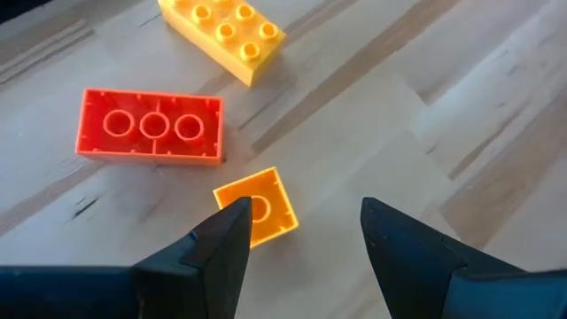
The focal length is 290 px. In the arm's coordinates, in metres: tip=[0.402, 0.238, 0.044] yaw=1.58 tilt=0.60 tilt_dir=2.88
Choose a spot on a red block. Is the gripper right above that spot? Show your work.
Red block: at (156, 128)
Going straight down, the gripper lands at: (294, 216)
Gap right in the image ≈ -0.069 m
Gap up in the image ≈ 0.044 m
Image right, in the arm's axes = (cos(yaw), sin(yaw)) = (cos(1.58), sin(1.58)) = (-0.009, 1.000)
Image up, in the arm's axes = (-sin(yaw), cos(yaw)) = (-1.000, -0.009)
Move = gap right × image right + gap up × image up = -0.069 × (-0.009, 1.000) + 0.044 × (-1.000, -0.009) = (-0.043, -0.069) m
Target = tip + move = (0.402, 0.238) + (-0.043, -0.069) = (0.359, 0.169) m
Length of the move = √((-0.043)² + (-0.069)²) = 0.081 m
Lined up (within 0.02 m)? 0.081 ≥ 0.02, so no
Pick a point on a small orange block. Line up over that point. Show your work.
Small orange block: at (275, 220)
Going straight down, the gripper lands at: (294, 216)
Gap right in the image ≈ -0.009 m
Gap up in the image ≈ -0.002 m
Image right, in the arm's axes = (cos(yaw), sin(yaw)) = (cos(1.58), sin(1.58)) = (-0.009, 1.000)
Image up, in the arm's axes = (-sin(yaw), cos(yaw)) = (-1.000, -0.009)
Move = gap right × image right + gap up × image up = -0.009 × (-0.009, 1.000) + (-0.002) × (-1.000, -0.009) = (0.002, -0.009) m
Target = tip + move = (0.402, 0.238) + (0.002, -0.009) = (0.404, 0.229) m
Length of the move = √(0.002² + (-0.009)²) = 0.009 m
Lined up to begin with (within 0.02 m)? 0.009 < 0.02, so yes
